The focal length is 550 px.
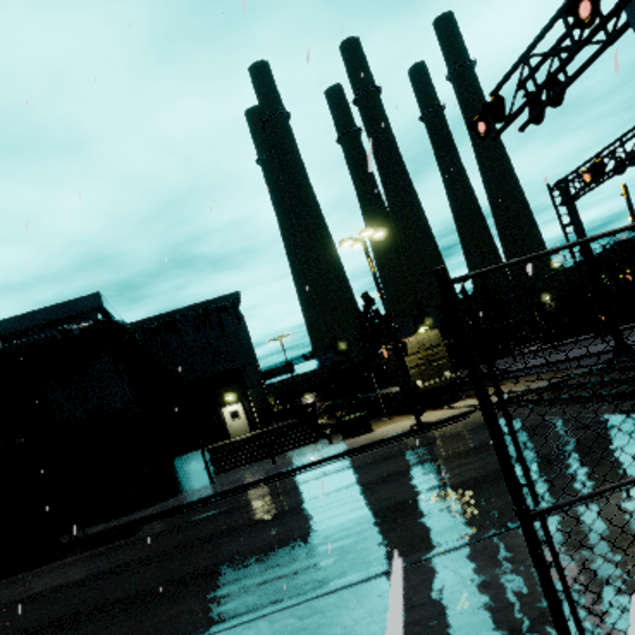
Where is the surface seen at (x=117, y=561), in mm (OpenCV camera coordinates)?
(-5800, 7121, 14643)

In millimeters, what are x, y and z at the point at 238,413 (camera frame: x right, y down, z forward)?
(-6131, 7492, 40627)

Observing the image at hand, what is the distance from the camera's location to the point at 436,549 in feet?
24.9

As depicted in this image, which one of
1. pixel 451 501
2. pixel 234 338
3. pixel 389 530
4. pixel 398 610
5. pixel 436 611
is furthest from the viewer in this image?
pixel 234 338

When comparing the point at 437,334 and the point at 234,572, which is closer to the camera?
the point at 234,572

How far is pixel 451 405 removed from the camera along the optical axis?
2957 cm

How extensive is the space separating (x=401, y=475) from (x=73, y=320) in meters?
19.0

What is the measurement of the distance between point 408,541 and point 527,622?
4.38 meters

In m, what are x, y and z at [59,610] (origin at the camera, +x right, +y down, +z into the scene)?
(-5.80, 6.59, 11.05)

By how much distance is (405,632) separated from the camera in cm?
539

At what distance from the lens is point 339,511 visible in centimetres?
1300

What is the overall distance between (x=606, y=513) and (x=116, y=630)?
783 centimetres

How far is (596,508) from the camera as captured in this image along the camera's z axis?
300 inches

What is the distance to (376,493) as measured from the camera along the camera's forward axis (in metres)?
14.0

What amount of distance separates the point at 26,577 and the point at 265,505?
8435 mm

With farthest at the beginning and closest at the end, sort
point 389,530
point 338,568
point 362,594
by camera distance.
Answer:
point 389,530 > point 338,568 > point 362,594

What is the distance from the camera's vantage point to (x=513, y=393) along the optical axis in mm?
25931

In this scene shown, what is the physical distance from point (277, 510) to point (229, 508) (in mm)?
3695

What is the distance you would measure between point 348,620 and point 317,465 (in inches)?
665

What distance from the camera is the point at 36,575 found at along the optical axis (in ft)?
53.2

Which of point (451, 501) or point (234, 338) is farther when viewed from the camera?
point (234, 338)

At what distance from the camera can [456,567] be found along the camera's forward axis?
6810 mm

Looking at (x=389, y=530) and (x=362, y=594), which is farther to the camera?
(x=389, y=530)
